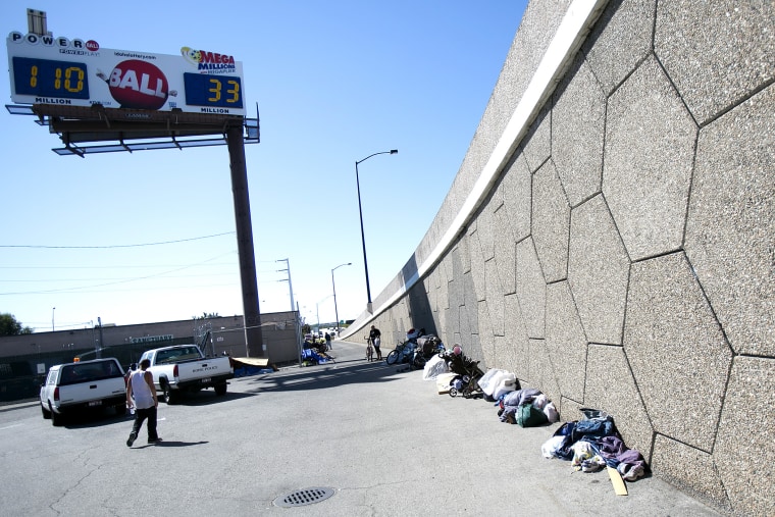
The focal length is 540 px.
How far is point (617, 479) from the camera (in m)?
4.859
